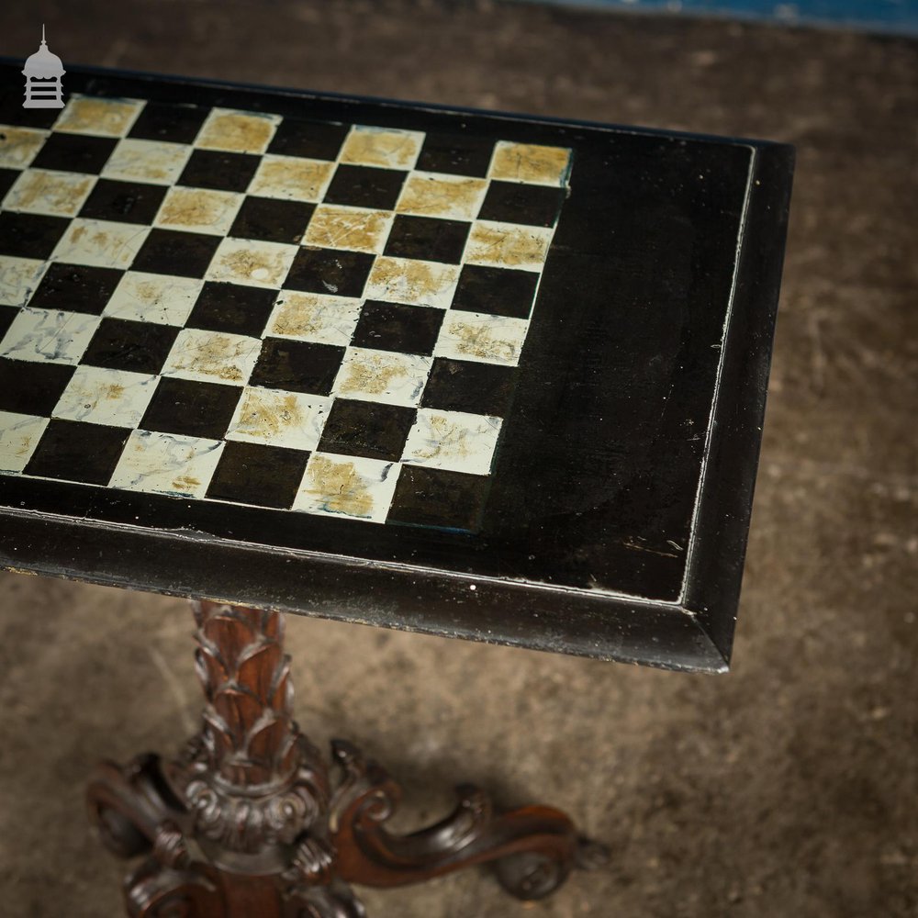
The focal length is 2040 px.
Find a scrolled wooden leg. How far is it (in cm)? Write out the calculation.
Pixel: (450, 840)
Endpoints: (330, 816), (597, 862)
Size in pixels = sqrt((597 - 330)^2 + (862 - 816)^2) = 271 px
Physical size: about 19.9 cm
Depth = focal length * physical size / size in pixels = 2040 * 19.9 / 271 = 149.8 cm
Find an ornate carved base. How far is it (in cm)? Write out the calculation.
Pixel: (289, 808)
Endpoints: (102, 764), (601, 863)
Size in pixels = sqrt((601 - 102)^2 + (863 - 764)^2) = 509 px
Physical size: about 36.2 cm
Depth = focal length * physical size / size in pixels = 2040 * 36.2 / 509 = 145.1 cm
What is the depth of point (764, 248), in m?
1.311
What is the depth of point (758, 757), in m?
1.657
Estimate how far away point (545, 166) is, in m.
1.373
